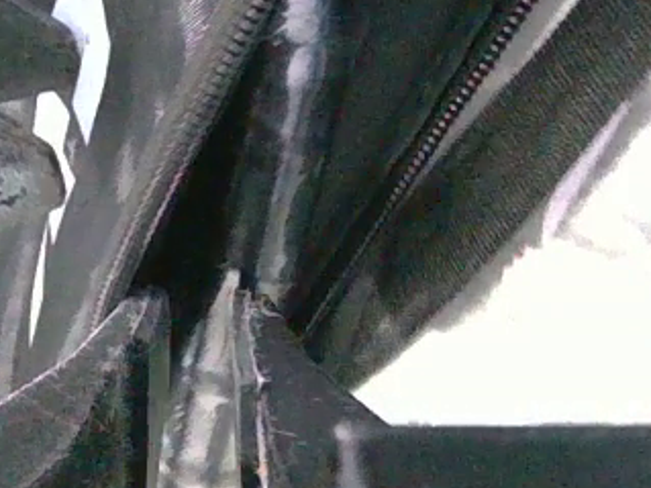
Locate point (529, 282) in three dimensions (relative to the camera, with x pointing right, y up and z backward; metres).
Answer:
(0.032, -0.006, -0.144)

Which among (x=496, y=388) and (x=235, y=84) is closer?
(x=235, y=84)

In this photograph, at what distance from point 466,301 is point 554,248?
0.019 metres

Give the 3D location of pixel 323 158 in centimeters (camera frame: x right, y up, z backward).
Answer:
(-0.1, 1.4, -14.3)

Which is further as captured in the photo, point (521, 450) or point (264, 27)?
point (264, 27)

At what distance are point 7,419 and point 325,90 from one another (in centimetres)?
7.3

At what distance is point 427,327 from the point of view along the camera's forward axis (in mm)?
160

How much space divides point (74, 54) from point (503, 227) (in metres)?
0.095

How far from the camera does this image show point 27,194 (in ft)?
0.475

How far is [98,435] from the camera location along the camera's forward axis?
3.35 inches

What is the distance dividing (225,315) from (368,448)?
11.9cm

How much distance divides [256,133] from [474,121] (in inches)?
1.38

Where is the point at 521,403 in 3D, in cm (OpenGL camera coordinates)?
(3.2, -2.6, -15.1)

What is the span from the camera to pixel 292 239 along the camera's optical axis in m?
0.148

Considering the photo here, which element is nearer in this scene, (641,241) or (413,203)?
(641,241)

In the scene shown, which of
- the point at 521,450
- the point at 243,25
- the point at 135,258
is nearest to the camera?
the point at 521,450

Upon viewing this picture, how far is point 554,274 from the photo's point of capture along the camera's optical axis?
0.141 meters

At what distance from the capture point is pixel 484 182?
0.477 ft

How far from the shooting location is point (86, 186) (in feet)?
0.563

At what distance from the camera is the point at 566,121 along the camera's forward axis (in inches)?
5.27

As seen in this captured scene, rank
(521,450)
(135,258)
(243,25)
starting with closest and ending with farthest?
1. (521,450)
2. (243,25)
3. (135,258)

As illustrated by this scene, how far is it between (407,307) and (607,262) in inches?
1.54

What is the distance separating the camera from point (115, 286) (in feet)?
0.484
